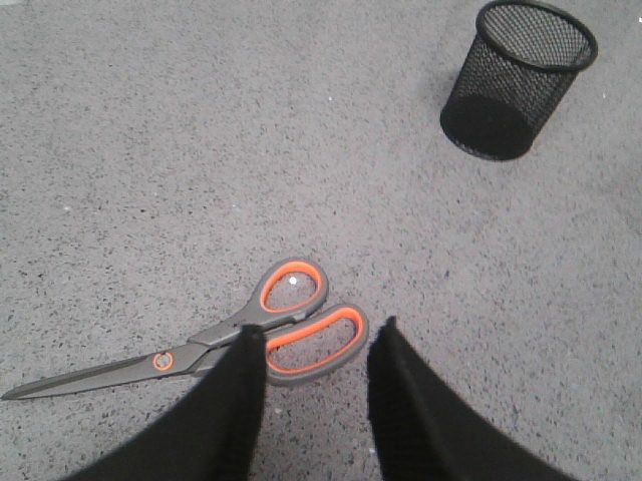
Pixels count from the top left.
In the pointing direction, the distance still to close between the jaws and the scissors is 14cm.
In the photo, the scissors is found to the left of the gripper.
